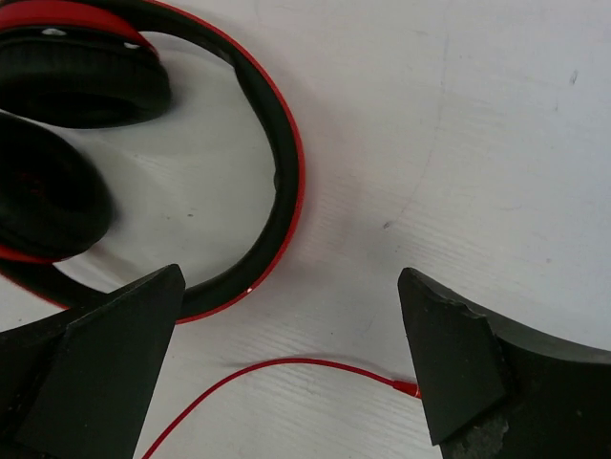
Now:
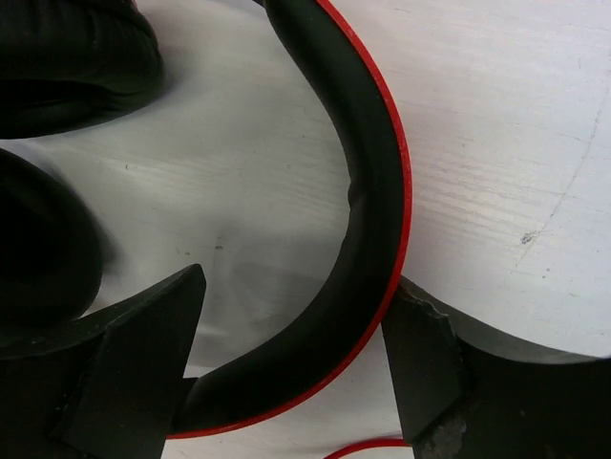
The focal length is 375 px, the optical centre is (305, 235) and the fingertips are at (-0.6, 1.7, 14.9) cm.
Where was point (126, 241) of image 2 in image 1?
[129, 206]
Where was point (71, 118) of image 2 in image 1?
[108, 119]
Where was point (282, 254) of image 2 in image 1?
[230, 223]
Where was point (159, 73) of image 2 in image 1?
[168, 98]
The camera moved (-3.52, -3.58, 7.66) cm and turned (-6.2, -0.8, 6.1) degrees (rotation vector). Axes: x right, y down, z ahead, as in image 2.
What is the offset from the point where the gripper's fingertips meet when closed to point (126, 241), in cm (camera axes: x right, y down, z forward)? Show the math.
Match in image 1: (129, 206)
Lens distortion: small
Corrected for the turn = (129, 206) rotated by (6.2, 0.8, -6.1) degrees = (129, 184)
Parallax in y = 184 - 241 = -57 px
Pixels from centre = 184 - 235 = -51 px
Depth = (focal length * move down - pixels from centre * move ahead) / parallax = (375 * (-3.58) - (-51) * 7.66) / (-57) = (-1342.5 - (-390.66)) / (-57) = -951.84 / (-57) = 16.7 cm
Right of the camera = (x - centre x) * depth / focal length = (126 - 305) * 16.7 / 375 = -8.0 cm
Down from the camera = (y - centre y) * depth / focal length = (241 - 235) * 16.7 / 375 = 0.3 cm
Offset = (right, down, depth) - fingertips = (-8.0, 0.3, 16.7) - (-0.6, 1.7, 14.9) = (-7.4, -1.4, 1.8) cm
If I closed now, would that point be between the fingertips? no
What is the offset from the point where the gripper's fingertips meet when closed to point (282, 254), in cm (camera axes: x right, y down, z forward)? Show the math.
Match in image 1: (230, 223)
Lens distortion: small
Corrected for the turn = (230, 223) rotated by (6.2, 0.8, -6.1) degrees = (232, 190)
Parallax in y = 190 - 254 = -64 px
Pixels from centre = 190 - 235 = -45 px
Depth = (focal length * move down - pixels from centre * move ahead) / parallax = (375 * (-3.58) - (-45) * 7.66) / (-64) = (-1342.5 - (-344.7)) / (-64) = -997.8 / (-64) = 15.6 cm
Right of the camera = (x - centre x) * depth / focal length = (282 - 305) * 15.6 / 375 = -1.0 cm
Down from the camera = (y - centre y) * depth / focal length = (254 - 235) * 15.6 / 375 = 0.8 cm
Offset = (right, down, depth) - fingertips = (-1.0, 0.8, 15.6) - (-0.6, 1.7, 14.9) = (-0.4, -0.9, 0.7) cm
If I closed now, would that point be between the fingertips? maybe
